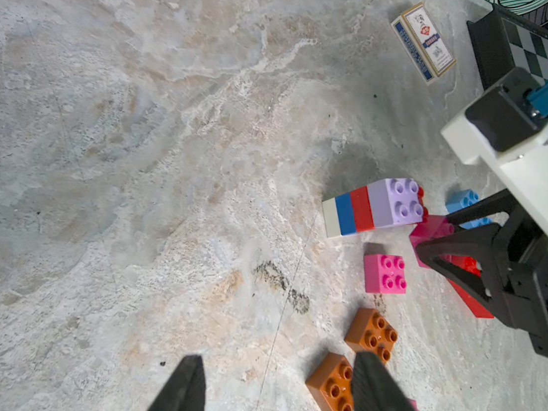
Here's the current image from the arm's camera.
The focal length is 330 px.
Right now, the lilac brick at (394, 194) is 0.18 m from the gripper tips.
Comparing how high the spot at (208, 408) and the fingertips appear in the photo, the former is lower.
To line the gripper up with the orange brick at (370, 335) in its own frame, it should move 0.08 m to the right and 0.14 m down.
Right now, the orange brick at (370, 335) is 0.21 m from the gripper tips.
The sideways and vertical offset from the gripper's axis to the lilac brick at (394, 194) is 0.09 m to the right and 0.03 m down.
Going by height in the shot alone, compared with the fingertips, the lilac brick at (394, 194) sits higher.
